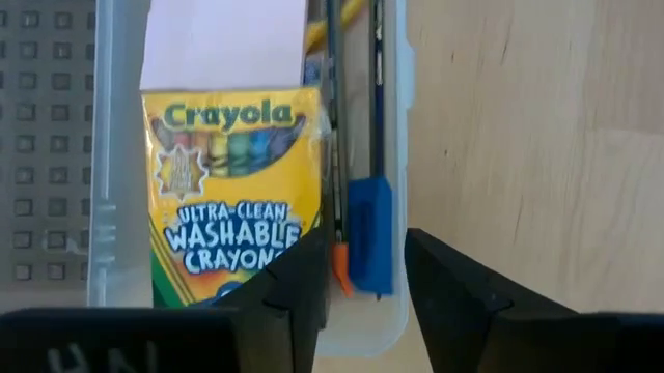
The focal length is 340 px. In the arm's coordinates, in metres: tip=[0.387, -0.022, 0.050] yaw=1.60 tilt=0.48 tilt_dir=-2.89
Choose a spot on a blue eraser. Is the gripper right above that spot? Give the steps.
Blue eraser: at (370, 237)
Going straight down, the gripper lands at: (368, 243)
Offset right in the image ≈ 0.001 m
Offset up in the image ≈ 0.003 m
Image right, in the arm's axes = (cos(yaw), sin(yaw)) = (cos(1.60), sin(1.60)) = (-0.029, 1.000)
Image up, in the arm's axes = (-sin(yaw), cos(yaw)) = (-1.000, -0.029)
Move = offset right × image right + offset up × image up = 0.001 × (-0.029, 1.000) + 0.003 × (-1.000, -0.029) = (-0.003, 0.001) m
New position = tip + move = (0.387, -0.022) + (-0.003, 0.001) = (0.384, -0.021) m
Distance to move = √((-0.003)² + 0.001²) = 0.003 m
Lined up (within 0.02 m)? 0.003 < 0.02, so yes
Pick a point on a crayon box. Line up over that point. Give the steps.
Crayon box: at (230, 187)
Going straight down, the gripper lands at: (368, 243)
Offset right in the image ≈ -0.053 m
Offset up in the image ≈ 0.024 m
Image right, in the arm's axes = (cos(yaw), sin(yaw)) = (cos(1.60), sin(1.60)) = (-0.029, 1.000)
Image up, in the arm's axes = (-sin(yaw), cos(yaw)) = (-1.000, -0.029)
Move = offset right × image right + offset up × image up = -0.053 × (-0.029, 1.000) + 0.024 × (-1.000, -0.029) = (-0.022, -0.054) m
New position = tip + move = (0.387, -0.022) + (-0.022, -0.054) = (0.365, -0.076) m
Distance to move = √((-0.022)² + (-0.054)²) = 0.058 m
Lined up before moving (within 0.02 m)? 0.058 ≥ 0.02, so no
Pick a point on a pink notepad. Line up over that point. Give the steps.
Pink notepad: at (224, 41)
Going straight down, the gripper lands at: (368, 243)
Offset right in the image ≈ -0.064 m
Offset up in the image ≈ 0.093 m
Image right, in the arm's axes = (cos(yaw), sin(yaw)) = (cos(1.60), sin(1.60)) = (-0.029, 1.000)
Image up, in the arm's axes = (-sin(yaw), cos(yaw)) = (-1.000, -0.029)
Move = offset right × image right + offset up × image up = -0.064 × (-0.029, 1.000) + 0.093 × (-1.000, -0.029) = (-0.091, -0.067) m
New position = tip + move = (0.387, -0.022) + (-0.091, -0.067) = (0.296, -0.089) m
Distance to move = √((-0.091)² + (-0.067)²) = 0.113 m
Lined up before moving (within 0.02 m)? 0.113 ≥ 0.02, so no
